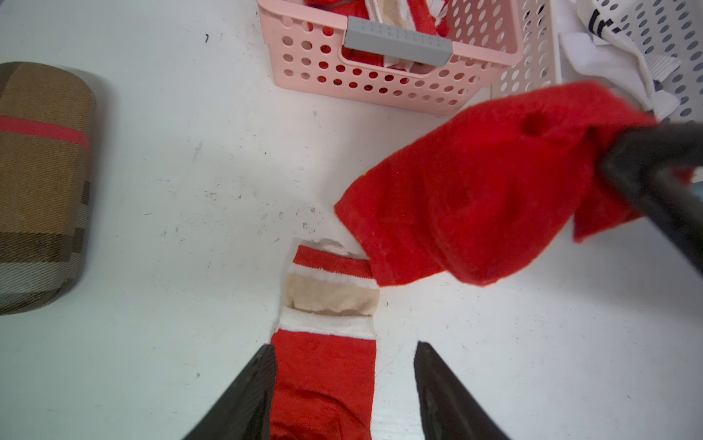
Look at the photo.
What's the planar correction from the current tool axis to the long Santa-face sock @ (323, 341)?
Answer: Left: 18 mm, down: 74 mm
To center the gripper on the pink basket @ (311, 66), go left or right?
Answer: Left
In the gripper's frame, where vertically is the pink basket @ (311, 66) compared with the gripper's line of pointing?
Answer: Up: 100 mm
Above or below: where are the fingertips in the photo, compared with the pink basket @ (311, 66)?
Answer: Below
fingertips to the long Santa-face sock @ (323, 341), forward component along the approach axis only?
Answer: About 64 mm
